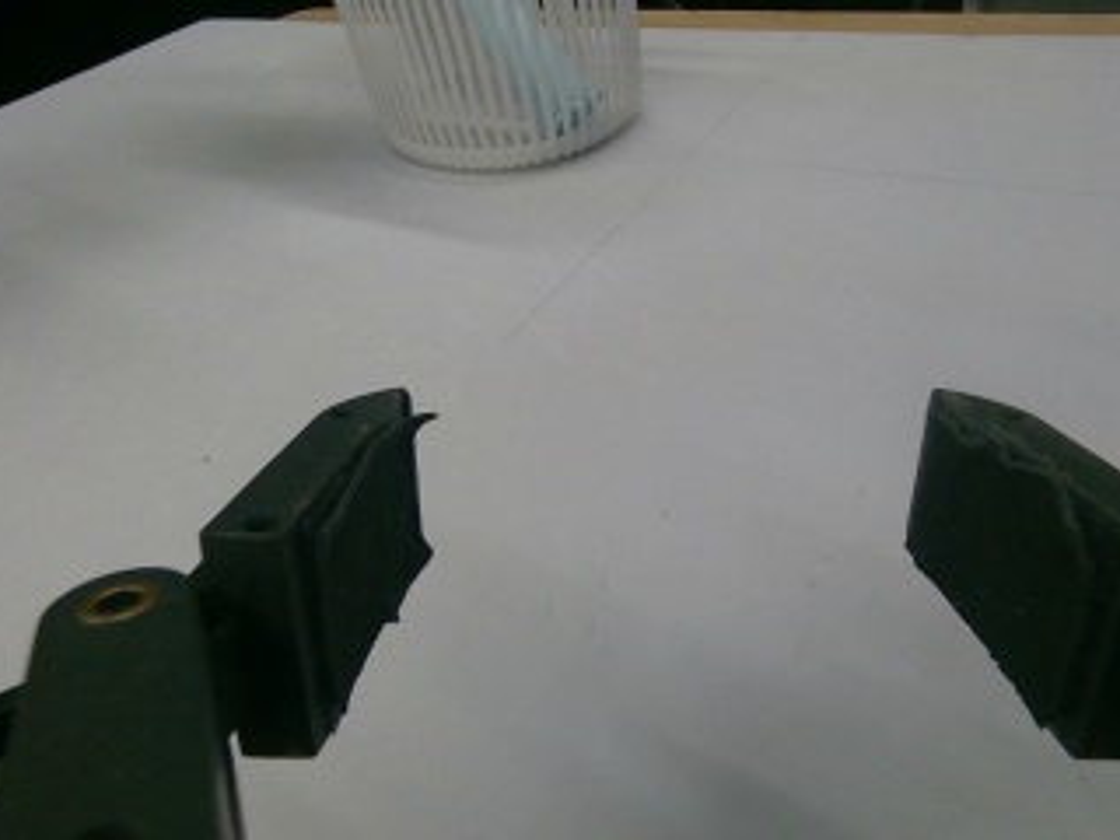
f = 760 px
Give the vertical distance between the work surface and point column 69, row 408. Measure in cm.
0.0 cm
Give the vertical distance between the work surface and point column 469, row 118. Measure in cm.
2.6 cm
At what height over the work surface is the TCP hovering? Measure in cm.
5.6 cm
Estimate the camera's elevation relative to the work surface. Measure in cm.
13.8 cm
